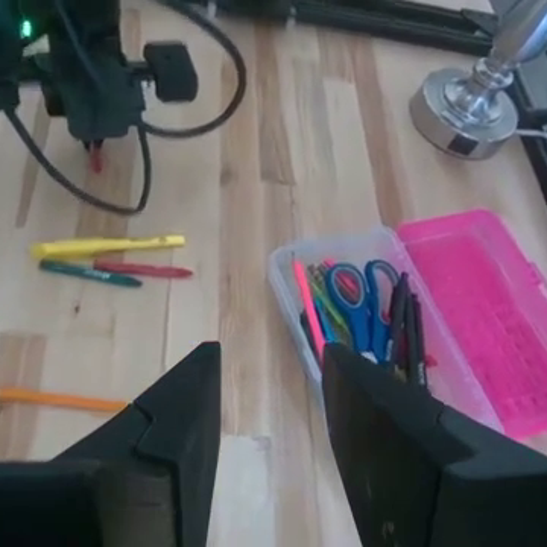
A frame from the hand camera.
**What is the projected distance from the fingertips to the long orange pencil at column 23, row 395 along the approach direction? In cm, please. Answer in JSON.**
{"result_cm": 22.2}

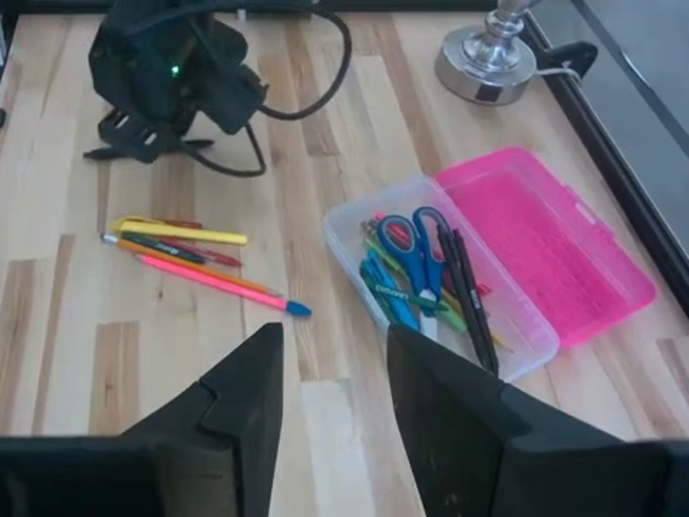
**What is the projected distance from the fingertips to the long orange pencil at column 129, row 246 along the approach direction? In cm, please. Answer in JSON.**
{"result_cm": 34.0}

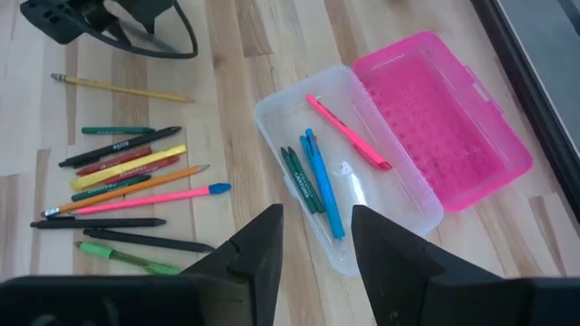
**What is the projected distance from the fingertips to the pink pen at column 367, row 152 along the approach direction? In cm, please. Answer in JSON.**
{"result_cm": 23.9}

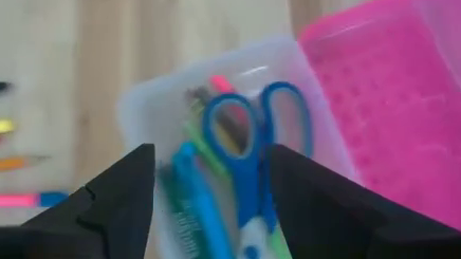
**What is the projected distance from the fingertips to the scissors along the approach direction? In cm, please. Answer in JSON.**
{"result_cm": 10.6}

